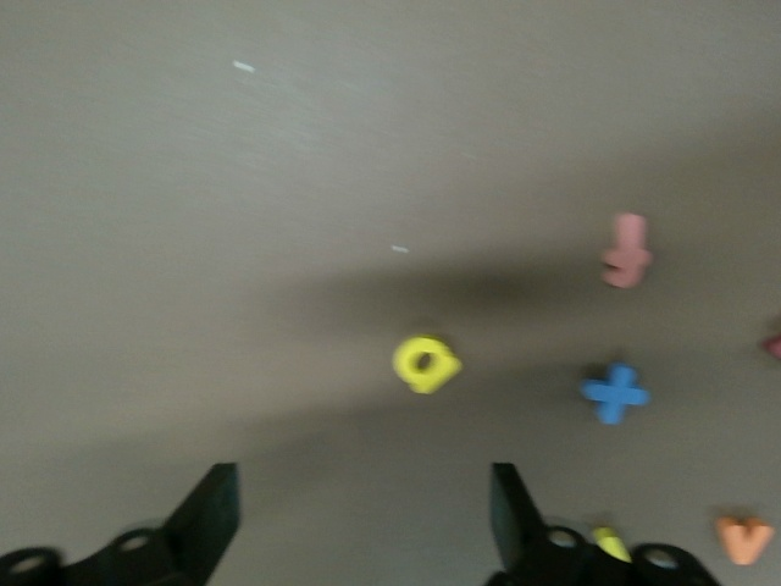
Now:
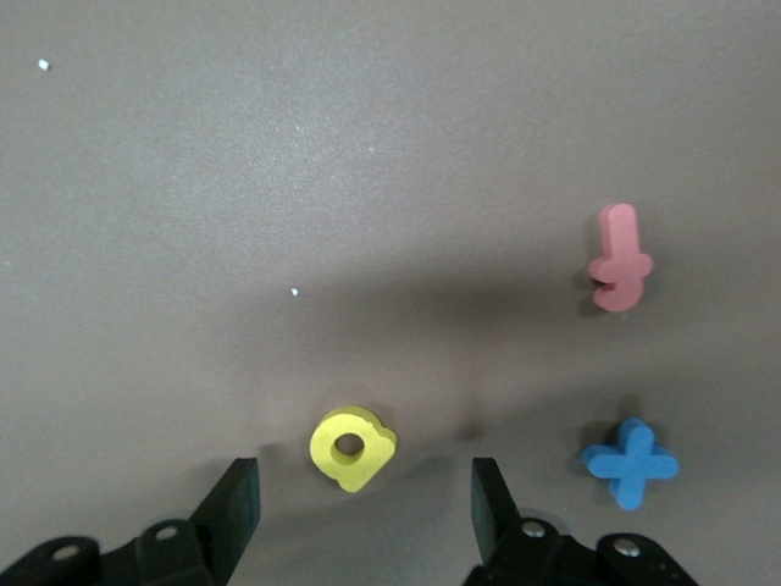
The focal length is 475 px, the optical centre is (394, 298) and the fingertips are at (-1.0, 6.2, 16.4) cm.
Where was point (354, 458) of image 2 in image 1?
[428, 370]
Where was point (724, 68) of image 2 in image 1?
[715, 117]
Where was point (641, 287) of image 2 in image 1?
[641, 272]
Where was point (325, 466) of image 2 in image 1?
[403, 374]
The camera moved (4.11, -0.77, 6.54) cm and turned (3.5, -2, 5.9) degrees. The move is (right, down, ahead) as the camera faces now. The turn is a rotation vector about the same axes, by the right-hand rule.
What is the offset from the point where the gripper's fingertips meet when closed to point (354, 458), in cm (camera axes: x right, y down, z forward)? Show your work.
Same point in image 1: (428, 370)
Lens distortion: small
Without the rotation = (428, 370) rotated by (-3.5, 2, -5.9) degrees = (454, 395)
Disparity in x = 454 − 354 = 100 px
Pixels from centre = 454 − 394 = 60 px
Depth = (focal length × move right − pixels from centre × move ahead) ÷ disparity = (475 × 4.11 − 60 × 6.54) ÷ 100 = (1952.25 − 392.4) ÷ 100 = 1559.85 ÷ 100 = 15.6 cm
Right of the camera = (x − centre x) × depth ÷ focal length = (354 − 394) × 15.6 ÷ 475 = -1.3 cm
Down from the camera = (y − centre y) × depth ÷ focal length = (458 − 298) × 15.6 ÷ 475 = 5.3 cm
From the fingertips = (right, down, depth) − fingertips = (-1.3, 5.3, 15.6) − (-1.0, 6.2, 16.4) = (-0.3, -0.9, -0.8) cm
Is that point where the fingertips would close? maybe
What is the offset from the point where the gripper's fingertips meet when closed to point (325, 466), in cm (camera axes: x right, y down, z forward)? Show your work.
Same point in image 1: (403, 374)
Lens distortion: small
Without the rotation = (403, 374) rotated by (-3.5, 2, -5.9) degrees = (429, 402)
Disparity in x = 429 − 325 = 104 px
Pixels from centre = 429 − 394 = 35 px
Depth = (focal length × move right − pixels from centre × move ahead) ÷ disparity = (475 × 4.11 − 35 × 6.54) ÷ 104 = (1952.25 − 228.9) ÷ 104 = 1723.35 ÷ 104 = 16.6 cm
Right of the camera = (x − centre x) × depth ÷ focal length = (325 − 394) × 16.6 ÷ 475 = -2.4 cm
Down from the camera = (y − centre y) × depth ÷ focal length = (466 − 298) × 16.6 ÷ 475 = 5.9 cm
From the fingertips = (right, down, depth) − fingertips = (-2.4, 5.9, 16.6) − (-1.0, 6.2, 16.4) = (-1.4, -0.3, 0.2) cm
Is that point where the fingertips would close? yes
